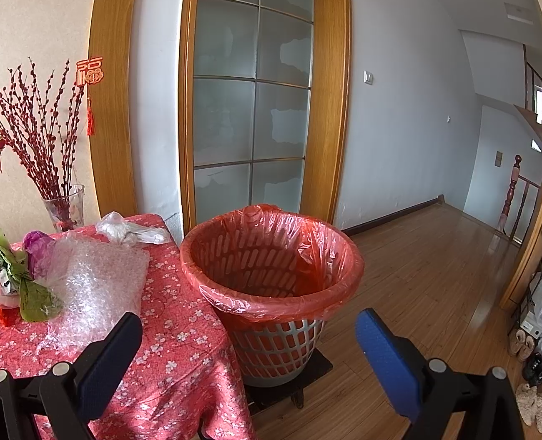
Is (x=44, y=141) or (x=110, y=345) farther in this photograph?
(x=44, y=141)

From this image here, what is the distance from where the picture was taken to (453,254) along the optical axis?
6.164ft

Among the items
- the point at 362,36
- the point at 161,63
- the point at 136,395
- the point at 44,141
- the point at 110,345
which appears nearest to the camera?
the point at 110,345

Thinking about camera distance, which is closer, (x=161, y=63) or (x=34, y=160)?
(x=34, y=160)

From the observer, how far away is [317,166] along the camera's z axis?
1.707 metres

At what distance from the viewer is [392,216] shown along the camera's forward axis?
7.757 feet

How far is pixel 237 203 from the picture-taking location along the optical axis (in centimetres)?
164.1

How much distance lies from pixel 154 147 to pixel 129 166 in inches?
4.95

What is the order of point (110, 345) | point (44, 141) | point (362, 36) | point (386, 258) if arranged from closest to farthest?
point (110, 345)
point (44, 141)
point (362, 36)
point (386, 258)

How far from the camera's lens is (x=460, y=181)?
3750 mm

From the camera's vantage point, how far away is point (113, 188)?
85.9 centimetres

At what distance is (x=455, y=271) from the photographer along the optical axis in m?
1.637

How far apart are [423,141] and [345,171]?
4.446 feet

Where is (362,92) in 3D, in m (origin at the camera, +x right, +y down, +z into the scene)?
(0.620, -0.859, 1.500)

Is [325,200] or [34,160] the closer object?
[34,160]

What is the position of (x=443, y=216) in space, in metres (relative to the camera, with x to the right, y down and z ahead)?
(2.223, -0.094, 2.774)

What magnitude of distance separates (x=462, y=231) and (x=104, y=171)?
3.339 meters

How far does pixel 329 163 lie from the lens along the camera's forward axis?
161.1 centimetres

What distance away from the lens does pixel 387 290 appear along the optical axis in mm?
1404

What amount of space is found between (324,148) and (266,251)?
1.260 metres

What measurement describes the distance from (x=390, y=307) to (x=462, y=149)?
11.875ft

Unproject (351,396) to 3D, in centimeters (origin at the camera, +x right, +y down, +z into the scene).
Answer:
(33.0, 67.1, 78.7)

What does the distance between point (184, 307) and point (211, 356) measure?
0.256 ft
